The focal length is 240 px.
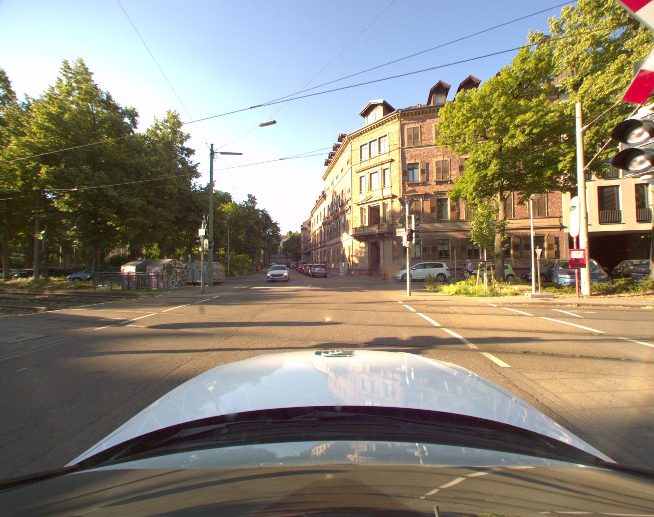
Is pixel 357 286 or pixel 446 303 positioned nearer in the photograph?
pixel 446 303

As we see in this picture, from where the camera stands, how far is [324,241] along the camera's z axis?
4388 centimetres

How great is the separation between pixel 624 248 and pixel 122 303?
3866cm

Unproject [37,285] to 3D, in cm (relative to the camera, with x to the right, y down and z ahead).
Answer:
(-2077, 196, 1727)

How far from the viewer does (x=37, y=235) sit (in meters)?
19.4

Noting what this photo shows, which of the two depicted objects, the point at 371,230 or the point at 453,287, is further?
the point at 371,230

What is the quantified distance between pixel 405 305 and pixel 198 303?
799cm

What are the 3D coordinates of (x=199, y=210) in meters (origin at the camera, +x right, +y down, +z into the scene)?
(-11.53, -4.04, 21.38)

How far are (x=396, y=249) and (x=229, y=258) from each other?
25.6m

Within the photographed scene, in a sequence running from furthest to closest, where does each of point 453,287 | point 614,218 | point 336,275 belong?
point 336,275
point 614,218
point 453,287

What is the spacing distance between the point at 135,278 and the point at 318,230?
3795cm

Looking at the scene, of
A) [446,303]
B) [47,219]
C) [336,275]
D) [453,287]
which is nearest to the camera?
[446,303]

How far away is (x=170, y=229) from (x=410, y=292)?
63.4 ft

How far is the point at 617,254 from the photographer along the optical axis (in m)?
23.9

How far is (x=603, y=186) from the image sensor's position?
2134cm

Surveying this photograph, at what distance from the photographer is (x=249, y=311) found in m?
7.76

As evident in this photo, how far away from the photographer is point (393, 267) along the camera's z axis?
25373mm

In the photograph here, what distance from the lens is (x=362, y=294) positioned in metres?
11.7

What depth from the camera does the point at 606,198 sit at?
2129cm

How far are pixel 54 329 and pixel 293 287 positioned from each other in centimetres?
1102

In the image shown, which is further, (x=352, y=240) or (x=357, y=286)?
(x=352, y=240)

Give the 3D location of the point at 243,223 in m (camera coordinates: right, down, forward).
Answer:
(-14.65, -5.58, 40.67)

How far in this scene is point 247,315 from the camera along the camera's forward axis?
7213mm
